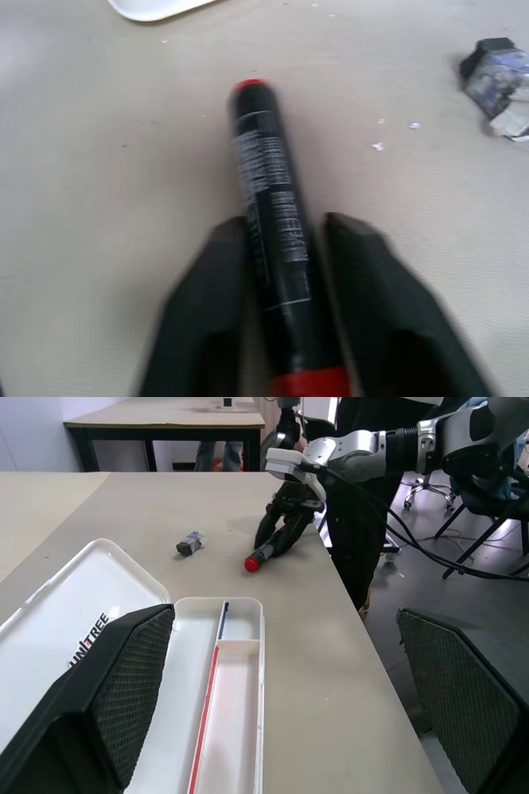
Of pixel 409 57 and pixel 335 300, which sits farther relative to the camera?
pixel 409 57

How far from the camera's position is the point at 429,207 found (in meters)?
0.108

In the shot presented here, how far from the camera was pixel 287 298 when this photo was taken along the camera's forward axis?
8.0 cm

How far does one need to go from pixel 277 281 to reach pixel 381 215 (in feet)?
0.152

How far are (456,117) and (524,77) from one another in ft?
0.076

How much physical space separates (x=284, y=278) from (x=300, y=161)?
0.051m

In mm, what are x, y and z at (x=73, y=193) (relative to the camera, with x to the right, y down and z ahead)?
(-68, -1, 118)

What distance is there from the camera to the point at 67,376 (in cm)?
8.6

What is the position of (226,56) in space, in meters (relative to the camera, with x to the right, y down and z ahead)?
(-0.016, -0.066, 0.151)

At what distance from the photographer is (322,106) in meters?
0.132

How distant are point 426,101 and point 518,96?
0.098 feet

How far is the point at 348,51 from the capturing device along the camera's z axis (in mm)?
148

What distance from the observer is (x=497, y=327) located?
90 mm

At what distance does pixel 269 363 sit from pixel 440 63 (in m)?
0.141

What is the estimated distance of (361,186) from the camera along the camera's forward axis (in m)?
0.113

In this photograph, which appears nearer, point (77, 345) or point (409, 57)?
point (77, 345)

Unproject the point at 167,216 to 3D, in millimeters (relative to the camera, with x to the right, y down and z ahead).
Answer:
(-31, 6, 109)

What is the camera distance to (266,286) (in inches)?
3.31

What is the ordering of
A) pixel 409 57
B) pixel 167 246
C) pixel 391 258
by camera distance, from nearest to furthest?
pixel 391 258 → pixel 167 246 → pixel 409 57

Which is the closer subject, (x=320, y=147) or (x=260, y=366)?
(x=260, y=366)

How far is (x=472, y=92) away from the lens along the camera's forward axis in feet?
0.429

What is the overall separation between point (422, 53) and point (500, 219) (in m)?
0.083

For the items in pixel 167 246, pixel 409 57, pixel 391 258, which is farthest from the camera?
pixel 409 57
